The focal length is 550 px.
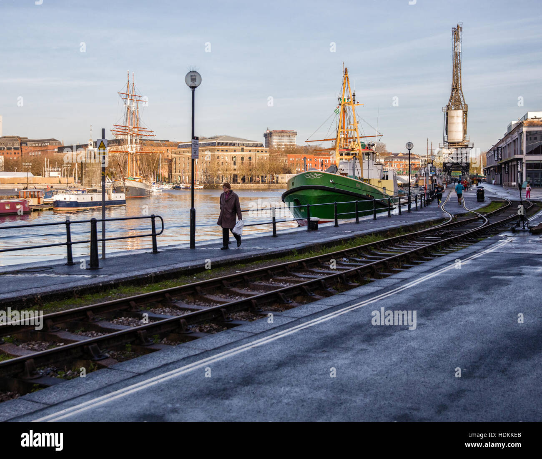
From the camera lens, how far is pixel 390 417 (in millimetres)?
4789

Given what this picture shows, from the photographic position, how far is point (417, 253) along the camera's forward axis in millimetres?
15914

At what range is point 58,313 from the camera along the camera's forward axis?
7938mm

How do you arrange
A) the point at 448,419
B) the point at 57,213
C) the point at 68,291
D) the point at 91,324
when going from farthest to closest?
the point at 57,213 → the point at 68,291 → the point at 91,324 → the point at 448,419

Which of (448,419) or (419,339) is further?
(419,339)

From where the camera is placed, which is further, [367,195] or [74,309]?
[367,195]

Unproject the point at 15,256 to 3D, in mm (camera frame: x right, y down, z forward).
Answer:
(-13754, 1437, 29625)

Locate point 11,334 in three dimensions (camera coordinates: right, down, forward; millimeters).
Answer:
(-3504, 1421, 7438)

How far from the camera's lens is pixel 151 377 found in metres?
5.89

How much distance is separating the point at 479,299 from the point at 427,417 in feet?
17.9

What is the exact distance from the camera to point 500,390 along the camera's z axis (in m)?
5.38

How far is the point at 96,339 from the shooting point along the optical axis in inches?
267

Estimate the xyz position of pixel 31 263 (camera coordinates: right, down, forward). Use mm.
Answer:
(-5828, 833, 13406)

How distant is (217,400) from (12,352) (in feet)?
10.2

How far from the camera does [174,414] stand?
4.92m

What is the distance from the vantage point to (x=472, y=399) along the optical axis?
5.18m

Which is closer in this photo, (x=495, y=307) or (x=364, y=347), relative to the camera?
(x=364, y=347)

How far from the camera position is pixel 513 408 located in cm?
495

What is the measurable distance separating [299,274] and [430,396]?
24.7 feet

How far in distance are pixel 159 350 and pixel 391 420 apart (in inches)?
130

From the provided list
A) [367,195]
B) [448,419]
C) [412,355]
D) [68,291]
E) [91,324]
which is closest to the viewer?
[448,419]

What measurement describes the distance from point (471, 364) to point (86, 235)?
42.9 meters

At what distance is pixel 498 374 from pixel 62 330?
225 inches
